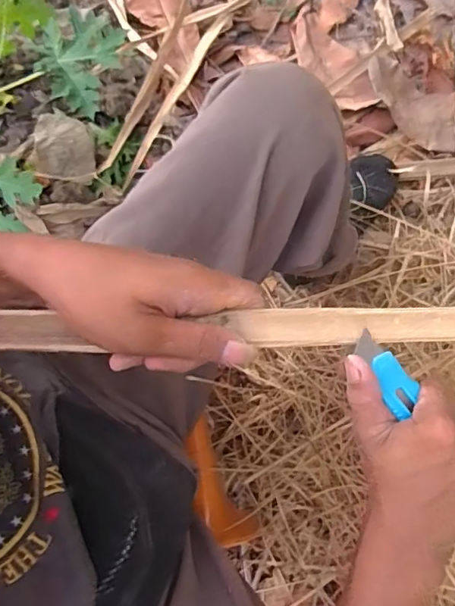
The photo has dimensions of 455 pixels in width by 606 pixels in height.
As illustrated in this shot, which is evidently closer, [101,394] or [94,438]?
[94,438]

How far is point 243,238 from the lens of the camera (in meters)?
0.420

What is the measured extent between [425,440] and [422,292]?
51.3 cm

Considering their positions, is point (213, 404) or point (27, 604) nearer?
point (27, 604)

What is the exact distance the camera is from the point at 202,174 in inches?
15.96

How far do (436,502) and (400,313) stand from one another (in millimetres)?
114

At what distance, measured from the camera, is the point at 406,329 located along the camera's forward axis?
11.93 inches

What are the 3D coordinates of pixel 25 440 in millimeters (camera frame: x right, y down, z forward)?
(-144, 102, 392)

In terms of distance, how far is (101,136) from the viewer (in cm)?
86.5

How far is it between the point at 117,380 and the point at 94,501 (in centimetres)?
12.7

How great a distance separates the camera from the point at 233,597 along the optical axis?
44.7 centimetres

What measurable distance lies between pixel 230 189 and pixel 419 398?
205 millimetres

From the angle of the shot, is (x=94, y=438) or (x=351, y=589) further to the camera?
(x=94, y=438)

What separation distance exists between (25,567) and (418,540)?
0.851 feet

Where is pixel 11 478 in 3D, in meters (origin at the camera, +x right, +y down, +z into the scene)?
(-0.153, 0.129, 0.390)

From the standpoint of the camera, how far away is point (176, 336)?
287 mm

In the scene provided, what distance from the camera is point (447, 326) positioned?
11.82 inches

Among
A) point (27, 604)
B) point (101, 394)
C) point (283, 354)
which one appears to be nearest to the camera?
point (27, 604)

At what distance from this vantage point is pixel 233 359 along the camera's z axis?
0.300m

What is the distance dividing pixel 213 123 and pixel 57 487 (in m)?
0.290

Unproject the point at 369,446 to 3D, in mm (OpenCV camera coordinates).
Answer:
(89, 90, 313)

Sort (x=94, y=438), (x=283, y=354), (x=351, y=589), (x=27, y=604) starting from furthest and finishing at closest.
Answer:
1. (x=283, y=354)
2. (x=94, y=438)
3. (x=27, y=604)
4. (x=351, y=589)

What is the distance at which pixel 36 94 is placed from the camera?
858 millimetres
